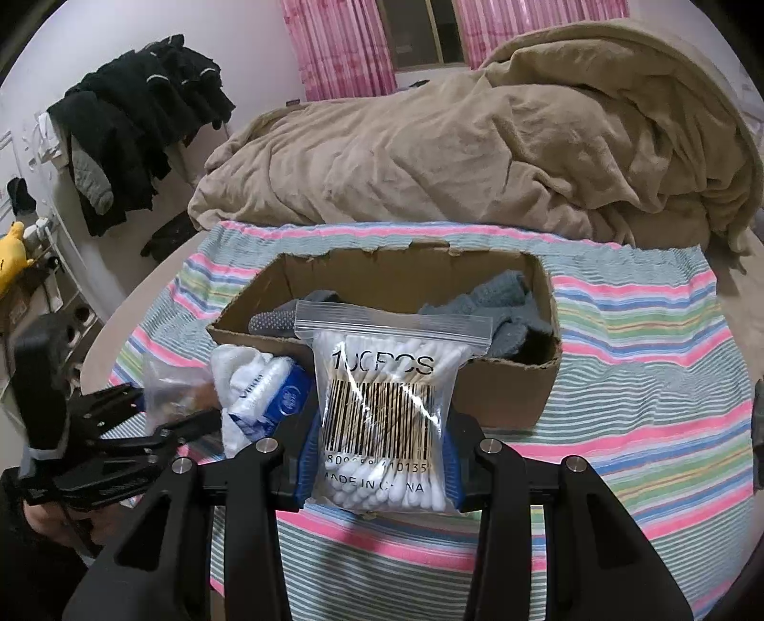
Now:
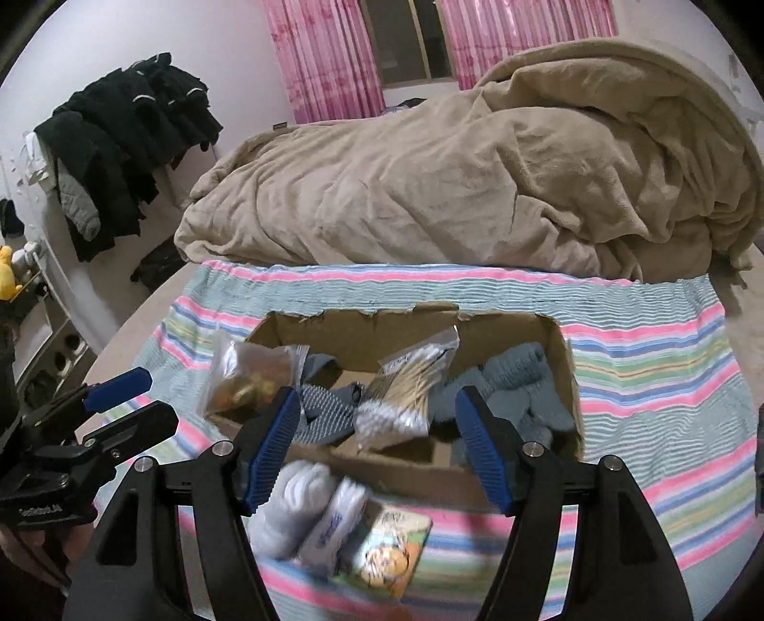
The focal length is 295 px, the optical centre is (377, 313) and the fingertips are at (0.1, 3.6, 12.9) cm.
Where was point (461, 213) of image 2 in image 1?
[459, 175]
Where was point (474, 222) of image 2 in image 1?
[470, 184]
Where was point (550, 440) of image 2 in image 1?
[526, 332]
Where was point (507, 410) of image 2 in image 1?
[489, 320]
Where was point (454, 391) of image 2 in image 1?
[444, 312]
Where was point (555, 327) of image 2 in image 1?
[538, 263]
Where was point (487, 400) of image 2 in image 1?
[472, 313]
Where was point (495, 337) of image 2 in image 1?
[483, 271]
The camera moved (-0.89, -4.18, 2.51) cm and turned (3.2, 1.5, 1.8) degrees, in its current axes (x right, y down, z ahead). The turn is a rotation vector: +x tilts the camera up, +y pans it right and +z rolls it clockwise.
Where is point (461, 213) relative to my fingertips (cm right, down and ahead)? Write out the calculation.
In image 1: (459, 175)
Lens distortion: too large to triangulate
Estimated depth ≈ 32.0 cm
Right of the camera ≈ 9.7 cm
Down from the camera ≈ -11.6 cm
Offset = (right, down, depth) - fingertips = (9.7, -11.6, 32.0) - (0.1, 3.6, 12.9) = (9.6, -15.2, 19.1) cm
Between the fingers? no
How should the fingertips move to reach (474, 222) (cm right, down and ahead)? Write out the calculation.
In image 1: (470, 184)
Lens distortion: too large to triangulate
Estimated depth ≈ 31.6 cm
Right of the camera ≈ 11.1 cm
Down from the camera ≈ -10.4 cm
Offset = (right, down, depth) - fingertips = (11.1, -10.4, 31.6) - (0.1, 3.6, 12.9) = (11.0, -14.0, 18.7) cm
Between the fingers? no
